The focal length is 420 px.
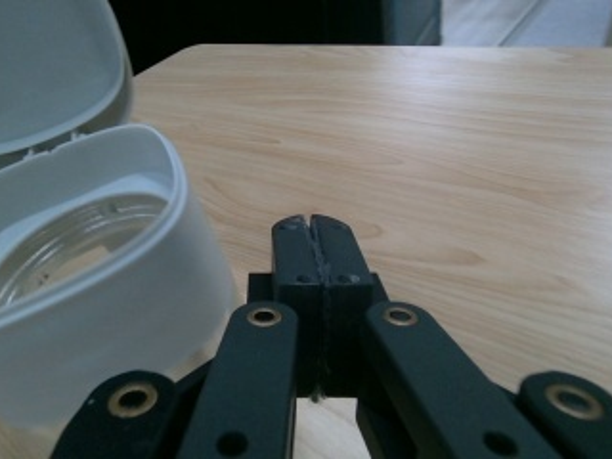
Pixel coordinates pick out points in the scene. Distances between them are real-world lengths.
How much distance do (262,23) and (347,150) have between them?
1199 mm

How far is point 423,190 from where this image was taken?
0.241 meters

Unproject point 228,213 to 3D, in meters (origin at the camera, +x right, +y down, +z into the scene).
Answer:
(-0.049, -0.010, 0.259)

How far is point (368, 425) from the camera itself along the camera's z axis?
2.95 inches

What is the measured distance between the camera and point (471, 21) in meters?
2.107

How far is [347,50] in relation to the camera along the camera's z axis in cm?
42.6

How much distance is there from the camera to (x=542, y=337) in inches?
6.43

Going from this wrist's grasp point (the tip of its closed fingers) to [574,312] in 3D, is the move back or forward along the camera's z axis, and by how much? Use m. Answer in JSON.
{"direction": "forward", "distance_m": 0.056}

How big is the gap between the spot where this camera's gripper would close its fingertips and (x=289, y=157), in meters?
0.190

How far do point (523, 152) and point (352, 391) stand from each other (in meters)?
0.218

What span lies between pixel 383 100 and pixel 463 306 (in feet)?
0.665

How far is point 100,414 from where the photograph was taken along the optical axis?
0.051 m

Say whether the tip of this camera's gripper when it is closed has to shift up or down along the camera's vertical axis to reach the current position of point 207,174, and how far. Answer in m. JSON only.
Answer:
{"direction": "up", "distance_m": 0.046}

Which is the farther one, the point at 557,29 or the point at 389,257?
the point at 557,29

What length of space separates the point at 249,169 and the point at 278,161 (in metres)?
0.021

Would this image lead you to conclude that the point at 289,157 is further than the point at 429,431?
Yes

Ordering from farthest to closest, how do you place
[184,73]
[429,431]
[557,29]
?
[557,29] → [184,73] → [429,431]

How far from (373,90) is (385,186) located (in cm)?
13.2

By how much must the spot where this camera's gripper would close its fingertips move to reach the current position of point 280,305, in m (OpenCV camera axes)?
(-0.005, 0.007, -0.038)

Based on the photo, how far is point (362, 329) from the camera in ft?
0.245

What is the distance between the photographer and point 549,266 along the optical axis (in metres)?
0.187

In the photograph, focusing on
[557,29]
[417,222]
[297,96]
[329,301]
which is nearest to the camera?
[329,301]

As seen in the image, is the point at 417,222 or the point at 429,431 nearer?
the point at 429,431

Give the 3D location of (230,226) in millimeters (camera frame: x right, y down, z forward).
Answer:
(-46, -2, 249)

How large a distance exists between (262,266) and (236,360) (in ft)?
0.522

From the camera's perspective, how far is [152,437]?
0.049 m

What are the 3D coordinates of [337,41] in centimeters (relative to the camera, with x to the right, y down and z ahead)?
(9.9, -60.9, 135.1)
